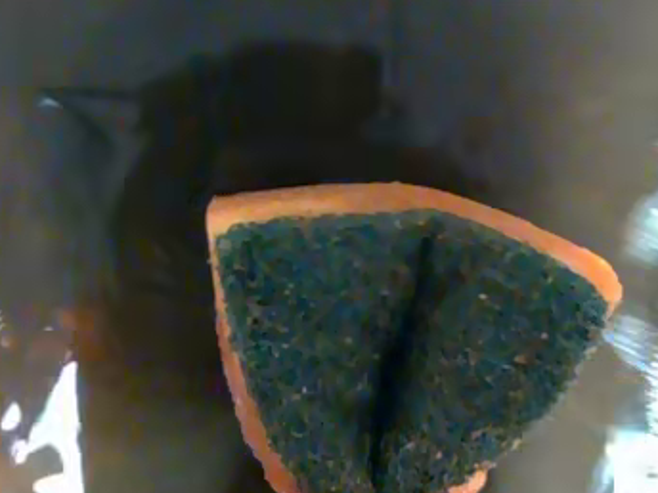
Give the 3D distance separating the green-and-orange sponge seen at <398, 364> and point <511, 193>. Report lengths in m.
0.044 m
